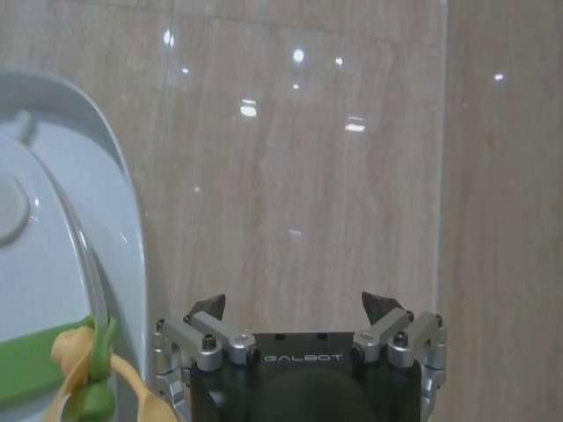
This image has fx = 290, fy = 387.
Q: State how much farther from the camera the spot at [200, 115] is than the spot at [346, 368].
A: 35.6cm
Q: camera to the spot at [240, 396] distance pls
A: 11.0cm
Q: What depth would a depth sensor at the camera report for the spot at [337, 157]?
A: 46.8cm
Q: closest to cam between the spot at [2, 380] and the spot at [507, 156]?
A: the spot at [2, 380]
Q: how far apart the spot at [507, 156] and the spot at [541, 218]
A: 7.6cm
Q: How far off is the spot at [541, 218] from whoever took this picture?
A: 27.5cm
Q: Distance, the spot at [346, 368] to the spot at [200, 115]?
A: 43.0cm
